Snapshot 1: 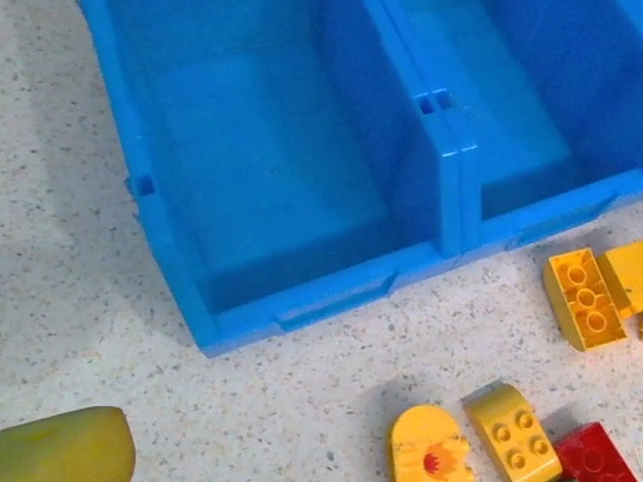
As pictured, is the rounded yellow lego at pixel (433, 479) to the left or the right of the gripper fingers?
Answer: right
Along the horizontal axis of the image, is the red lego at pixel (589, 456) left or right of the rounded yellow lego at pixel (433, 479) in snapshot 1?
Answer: right
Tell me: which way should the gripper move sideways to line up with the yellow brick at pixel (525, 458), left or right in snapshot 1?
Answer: right
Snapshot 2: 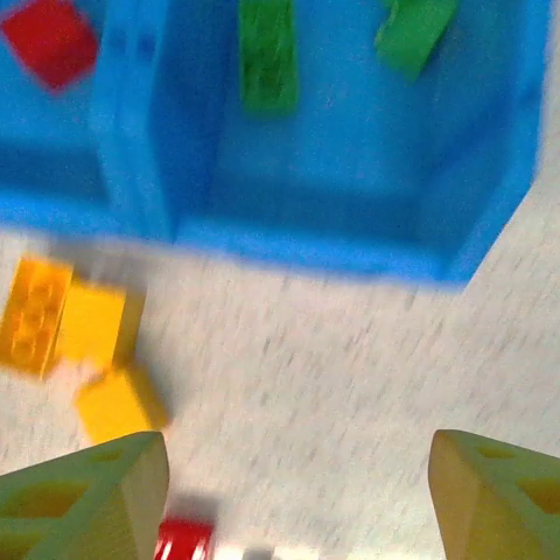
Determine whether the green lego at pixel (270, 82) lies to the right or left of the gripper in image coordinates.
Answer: left
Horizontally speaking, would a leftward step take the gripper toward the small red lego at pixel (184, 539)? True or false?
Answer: true
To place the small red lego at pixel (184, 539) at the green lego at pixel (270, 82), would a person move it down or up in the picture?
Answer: up
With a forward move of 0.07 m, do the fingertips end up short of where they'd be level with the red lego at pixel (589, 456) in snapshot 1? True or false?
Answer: true
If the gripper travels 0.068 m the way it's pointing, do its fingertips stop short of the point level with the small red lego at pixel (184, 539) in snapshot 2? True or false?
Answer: true
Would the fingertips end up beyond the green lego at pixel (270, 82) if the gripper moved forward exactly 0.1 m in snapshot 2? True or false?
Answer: false
